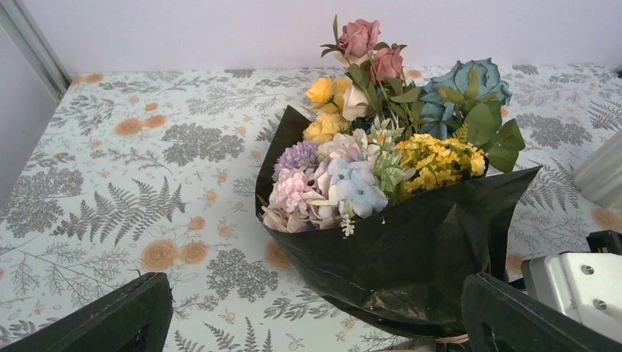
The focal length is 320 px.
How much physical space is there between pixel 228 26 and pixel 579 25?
69.3cm

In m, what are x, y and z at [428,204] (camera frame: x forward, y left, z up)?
(0.253, -0.093, -0.023)

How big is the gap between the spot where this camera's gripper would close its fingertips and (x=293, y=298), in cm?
27.8

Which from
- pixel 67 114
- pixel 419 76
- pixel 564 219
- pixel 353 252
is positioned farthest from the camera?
pixel 419 76

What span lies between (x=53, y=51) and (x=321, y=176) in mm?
577

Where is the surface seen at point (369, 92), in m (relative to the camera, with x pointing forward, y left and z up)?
(0.396, -0.071, 0.104)

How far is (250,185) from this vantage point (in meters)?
0.445

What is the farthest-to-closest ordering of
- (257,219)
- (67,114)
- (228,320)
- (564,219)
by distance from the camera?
(67,114), (564,219), (257,219), (228,320)

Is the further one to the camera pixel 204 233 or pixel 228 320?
pixel 204 233

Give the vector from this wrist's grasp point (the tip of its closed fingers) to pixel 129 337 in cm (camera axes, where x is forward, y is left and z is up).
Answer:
(-2.0, 4.6, -0.4)

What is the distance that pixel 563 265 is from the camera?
19.8cm

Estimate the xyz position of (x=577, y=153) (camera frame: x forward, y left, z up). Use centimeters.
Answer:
(53.0, -44.8, 3.6)

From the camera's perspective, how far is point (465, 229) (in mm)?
282

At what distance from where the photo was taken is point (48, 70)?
21.21 inches

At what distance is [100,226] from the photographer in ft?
1.278

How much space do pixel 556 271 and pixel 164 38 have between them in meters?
0.618

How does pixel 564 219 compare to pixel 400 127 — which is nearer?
pixel 400 127

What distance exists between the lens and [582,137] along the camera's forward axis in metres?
0.555

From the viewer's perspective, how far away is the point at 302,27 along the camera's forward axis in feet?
1.864

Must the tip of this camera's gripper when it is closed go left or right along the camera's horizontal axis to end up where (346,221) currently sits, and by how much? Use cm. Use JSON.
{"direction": "right", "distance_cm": 2.3}

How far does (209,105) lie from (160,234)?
0.245m

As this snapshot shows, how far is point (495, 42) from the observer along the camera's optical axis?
2.114 ft

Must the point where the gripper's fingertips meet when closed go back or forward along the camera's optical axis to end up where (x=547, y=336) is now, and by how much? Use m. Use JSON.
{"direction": "back", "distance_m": 0.034}

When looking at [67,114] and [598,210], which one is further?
[67,114]

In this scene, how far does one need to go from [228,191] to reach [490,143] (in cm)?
33.7

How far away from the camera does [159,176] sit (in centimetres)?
44.3

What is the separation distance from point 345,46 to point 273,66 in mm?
274
